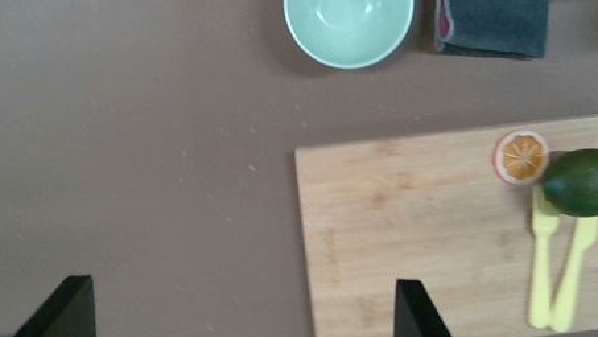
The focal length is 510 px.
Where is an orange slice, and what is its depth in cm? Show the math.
Position in the image: (522, 152)
Opposite edges: (494, 157), (548, 157)
Apparent span = 548 - 494 = 54 px
Real span ~ 5.7 cm
Distance = focal length * real span / apparent span = 510 * 5.7 / 54 = 53.8 cm
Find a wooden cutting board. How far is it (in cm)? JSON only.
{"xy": [416, 208], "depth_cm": 54.0}
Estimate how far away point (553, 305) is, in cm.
54.9
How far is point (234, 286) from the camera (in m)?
0.56
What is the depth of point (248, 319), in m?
0.57
